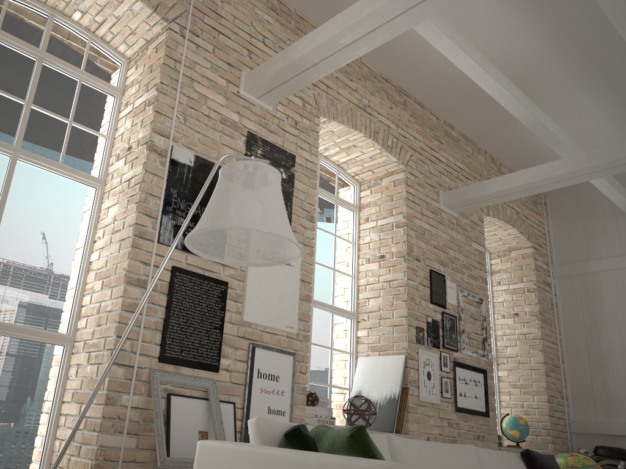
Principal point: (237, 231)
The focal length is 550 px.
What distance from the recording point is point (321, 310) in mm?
5833

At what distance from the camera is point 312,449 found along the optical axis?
2.24 m

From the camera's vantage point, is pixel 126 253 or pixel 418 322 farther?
pixel 418 322

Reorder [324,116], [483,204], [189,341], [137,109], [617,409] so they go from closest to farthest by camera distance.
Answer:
[189,341] < [137,109] < [324,116] < [483,204] < [617,409]

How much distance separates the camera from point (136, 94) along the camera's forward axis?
447 cm

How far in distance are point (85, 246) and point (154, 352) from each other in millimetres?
1102

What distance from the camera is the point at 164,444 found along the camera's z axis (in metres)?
3.33

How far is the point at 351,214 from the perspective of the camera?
21.4ft

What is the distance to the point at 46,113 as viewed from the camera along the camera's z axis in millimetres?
4278

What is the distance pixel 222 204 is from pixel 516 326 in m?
7.33

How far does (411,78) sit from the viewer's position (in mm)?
6366

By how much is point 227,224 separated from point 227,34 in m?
3.35

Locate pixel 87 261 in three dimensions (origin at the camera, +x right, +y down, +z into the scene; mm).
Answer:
(-1155, 226, 4193)

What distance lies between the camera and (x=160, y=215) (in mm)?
3910

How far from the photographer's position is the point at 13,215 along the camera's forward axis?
12.9 ft

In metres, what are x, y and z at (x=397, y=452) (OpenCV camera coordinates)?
(0.88, 1.23, 3.03)

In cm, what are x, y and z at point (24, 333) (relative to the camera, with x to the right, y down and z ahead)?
(-148, 71, 378)

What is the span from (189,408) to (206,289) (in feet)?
2.77

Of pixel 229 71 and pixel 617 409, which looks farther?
pixel 617 409

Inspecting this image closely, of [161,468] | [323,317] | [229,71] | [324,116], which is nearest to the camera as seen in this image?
[161,468]

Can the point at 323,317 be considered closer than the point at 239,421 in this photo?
No

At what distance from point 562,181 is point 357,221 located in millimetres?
2163

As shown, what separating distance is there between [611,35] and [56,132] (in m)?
5.42
